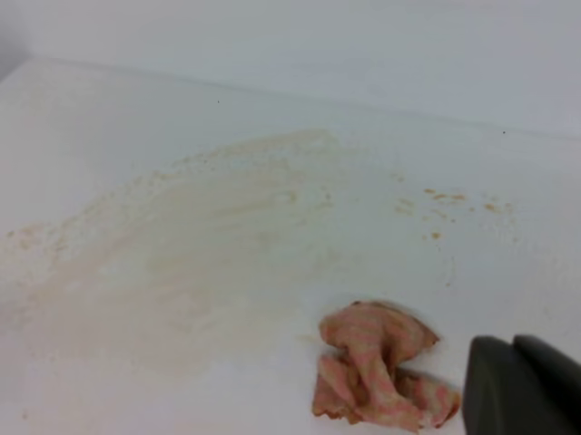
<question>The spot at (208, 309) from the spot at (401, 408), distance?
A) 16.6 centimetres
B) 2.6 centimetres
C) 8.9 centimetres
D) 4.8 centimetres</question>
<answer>A) 16.6 centimetres</answer>
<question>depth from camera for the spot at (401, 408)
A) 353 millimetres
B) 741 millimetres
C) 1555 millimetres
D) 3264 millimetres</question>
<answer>A) 353 millimetres</answer>
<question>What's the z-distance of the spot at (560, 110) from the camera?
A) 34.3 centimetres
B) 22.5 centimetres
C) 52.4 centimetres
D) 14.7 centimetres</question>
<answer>C) 52.4 centimetres</answer>
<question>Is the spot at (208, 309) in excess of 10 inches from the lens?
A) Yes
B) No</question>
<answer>A) Yes</answer>
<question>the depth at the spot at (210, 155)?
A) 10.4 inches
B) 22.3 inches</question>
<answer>B) 22.3 inches</answer>
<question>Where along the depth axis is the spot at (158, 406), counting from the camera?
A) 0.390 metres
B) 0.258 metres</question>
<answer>A) 0.390 metres</answer>
